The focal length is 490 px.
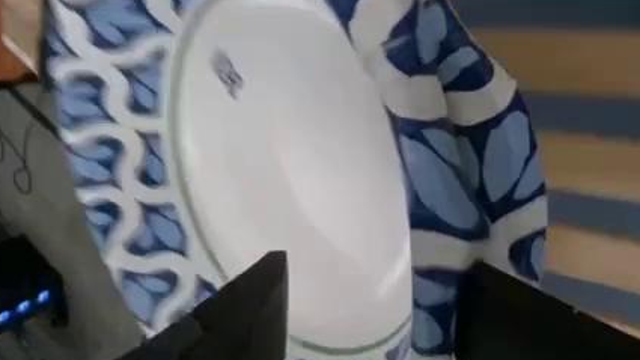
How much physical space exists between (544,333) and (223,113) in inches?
5.89

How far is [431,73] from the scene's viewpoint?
0.268 feet

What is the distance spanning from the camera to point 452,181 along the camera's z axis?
0.083 metres

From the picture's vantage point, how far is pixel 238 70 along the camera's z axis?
0.182 metres

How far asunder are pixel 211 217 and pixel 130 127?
0.158 ft

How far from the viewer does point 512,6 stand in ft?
0.419

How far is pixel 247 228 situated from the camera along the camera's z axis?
0.194 metres

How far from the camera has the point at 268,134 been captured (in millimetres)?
186

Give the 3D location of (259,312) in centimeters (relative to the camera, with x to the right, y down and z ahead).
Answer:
(-0.9, 2.0, 7.5)

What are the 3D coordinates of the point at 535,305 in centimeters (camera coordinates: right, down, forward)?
(3.4, 2.0, 7.6)

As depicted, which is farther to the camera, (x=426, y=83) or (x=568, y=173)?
(x=568, y=173)

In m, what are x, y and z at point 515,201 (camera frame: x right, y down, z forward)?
(0.036, 0.004, 0.089)

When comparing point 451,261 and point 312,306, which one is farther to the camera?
point 312,306

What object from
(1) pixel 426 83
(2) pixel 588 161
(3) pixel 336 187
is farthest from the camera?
(3) pixel 336 187

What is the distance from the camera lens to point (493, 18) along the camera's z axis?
0.430ft

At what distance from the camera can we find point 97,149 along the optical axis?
192mm

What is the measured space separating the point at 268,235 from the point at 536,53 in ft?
0.374

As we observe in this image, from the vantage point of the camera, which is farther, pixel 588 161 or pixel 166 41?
pixel 166 41

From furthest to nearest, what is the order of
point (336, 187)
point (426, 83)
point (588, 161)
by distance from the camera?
point (336, 187)
point (588, 161)
point (426, 83)

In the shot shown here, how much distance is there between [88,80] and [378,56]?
0.475ft

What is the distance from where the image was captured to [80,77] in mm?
185

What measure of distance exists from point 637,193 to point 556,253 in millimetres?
28
